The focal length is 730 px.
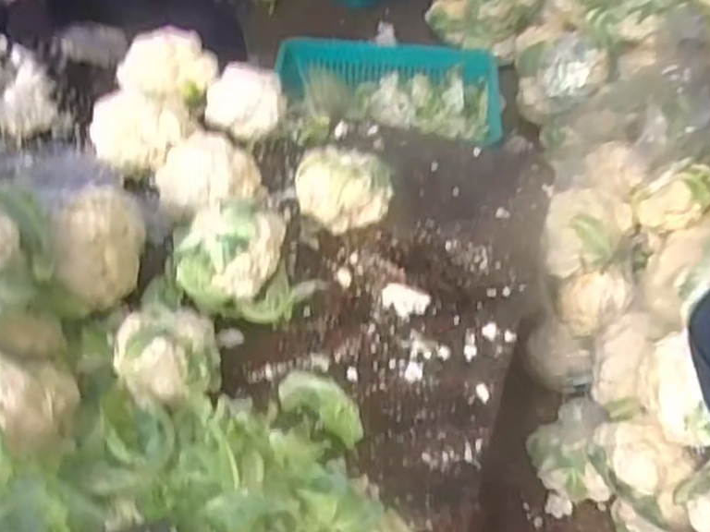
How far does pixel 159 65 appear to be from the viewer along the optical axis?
1.406 meters

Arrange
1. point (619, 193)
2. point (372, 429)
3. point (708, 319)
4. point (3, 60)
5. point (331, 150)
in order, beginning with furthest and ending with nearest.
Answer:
point (3, 60)
point (619, 193)
point (331, 150)
point (372, 429)
point (708, 319)

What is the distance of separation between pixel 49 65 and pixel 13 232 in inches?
29.68

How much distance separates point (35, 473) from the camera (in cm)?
82.2

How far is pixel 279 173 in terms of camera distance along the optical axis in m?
1.356

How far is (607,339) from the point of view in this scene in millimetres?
1208

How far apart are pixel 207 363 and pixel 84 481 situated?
213 mm

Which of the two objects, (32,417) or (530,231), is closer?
(32,417)

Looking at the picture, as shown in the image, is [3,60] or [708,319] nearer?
[708,319]

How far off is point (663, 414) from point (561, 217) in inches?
15.66

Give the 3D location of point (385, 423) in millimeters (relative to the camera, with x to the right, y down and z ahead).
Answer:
(42, 215, 997)

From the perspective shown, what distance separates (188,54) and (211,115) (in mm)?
140

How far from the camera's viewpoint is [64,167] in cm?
124.6

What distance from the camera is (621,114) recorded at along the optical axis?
5.908ft

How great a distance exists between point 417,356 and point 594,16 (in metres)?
1.224

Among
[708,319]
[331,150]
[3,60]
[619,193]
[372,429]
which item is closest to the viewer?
[708,319]

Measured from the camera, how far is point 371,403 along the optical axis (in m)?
1.017

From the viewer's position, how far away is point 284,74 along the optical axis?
185.0 cm

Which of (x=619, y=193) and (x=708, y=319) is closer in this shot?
(x=708, y=319)

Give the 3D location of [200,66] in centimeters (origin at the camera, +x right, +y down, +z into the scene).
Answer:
(-29.9, -38.7, 142.0)

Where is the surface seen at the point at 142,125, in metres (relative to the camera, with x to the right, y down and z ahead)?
(-0.361, -0.240, 1.252)

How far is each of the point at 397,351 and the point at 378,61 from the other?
41.02 inches

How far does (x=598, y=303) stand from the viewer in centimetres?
134.9
